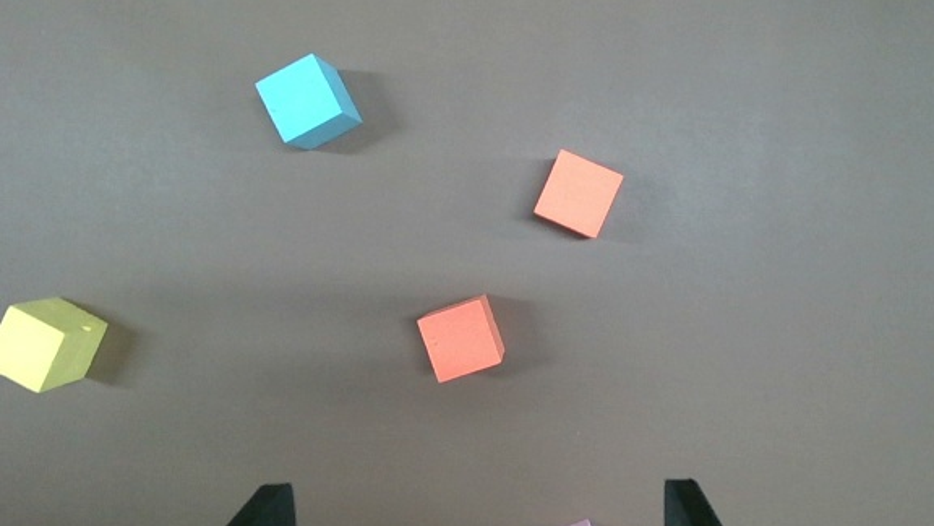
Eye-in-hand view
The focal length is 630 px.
Only counting the approach direction, the orange block at (x=578, y=194) is forward of the fingertip plane by 15 inches.
In this image, the orange block at (x=578, y=194) sits on the gripper's right.
In gripper coordinates, the vertical delta from the gripper's pointing axis to the orange block at (x=578, y=194) is 3 inches up.
